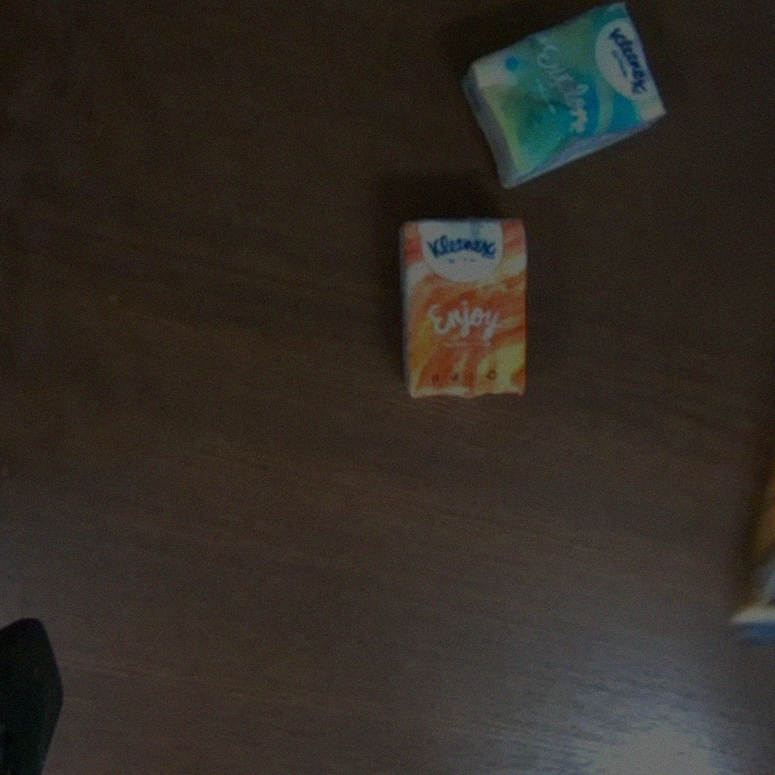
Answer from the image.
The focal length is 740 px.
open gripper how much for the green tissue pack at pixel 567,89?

0.074 m

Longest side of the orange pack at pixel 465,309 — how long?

0.073 m

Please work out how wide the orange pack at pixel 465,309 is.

0.052 m

